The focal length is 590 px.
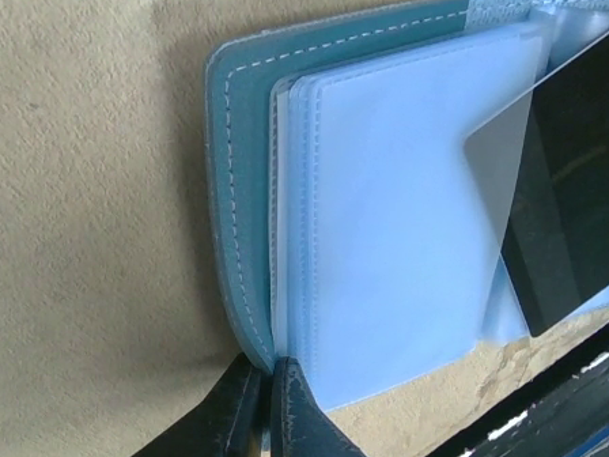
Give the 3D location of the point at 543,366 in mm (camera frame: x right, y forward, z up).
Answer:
(91, 220, -53)

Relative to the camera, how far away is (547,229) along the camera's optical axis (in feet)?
0.485

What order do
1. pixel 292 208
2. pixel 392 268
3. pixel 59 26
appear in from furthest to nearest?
1. pixel 392 268
2. pixel 292 208
3. pixel 59 26

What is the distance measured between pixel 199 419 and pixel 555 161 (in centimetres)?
9.8

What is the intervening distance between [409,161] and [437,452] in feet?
0.475

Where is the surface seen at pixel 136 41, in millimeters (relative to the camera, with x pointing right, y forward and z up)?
(-28, 100, 31)

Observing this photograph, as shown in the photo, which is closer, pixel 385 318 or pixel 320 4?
pixel 320 4

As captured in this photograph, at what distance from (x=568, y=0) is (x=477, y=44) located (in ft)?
0.093

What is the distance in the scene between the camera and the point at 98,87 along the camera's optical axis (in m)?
0.102

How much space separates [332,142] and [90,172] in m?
0.045

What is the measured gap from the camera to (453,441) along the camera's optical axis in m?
0.222

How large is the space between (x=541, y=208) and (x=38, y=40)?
0.114 m

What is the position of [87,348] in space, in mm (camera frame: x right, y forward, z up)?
(-48, 128, -27)

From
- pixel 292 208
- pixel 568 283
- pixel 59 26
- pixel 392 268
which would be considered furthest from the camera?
pixel 568 283

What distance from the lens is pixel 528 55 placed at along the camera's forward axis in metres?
0.121

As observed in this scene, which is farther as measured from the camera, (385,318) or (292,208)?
(385,318)

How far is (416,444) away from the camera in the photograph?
21.2 centimetres

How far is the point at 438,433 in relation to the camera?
21.4 centimetres

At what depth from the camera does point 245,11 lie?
4.16 inches

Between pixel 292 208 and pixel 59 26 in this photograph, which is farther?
pixel 292 208

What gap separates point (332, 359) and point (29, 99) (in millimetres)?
90

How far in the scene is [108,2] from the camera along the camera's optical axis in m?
0.096

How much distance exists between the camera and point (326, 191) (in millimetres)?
118
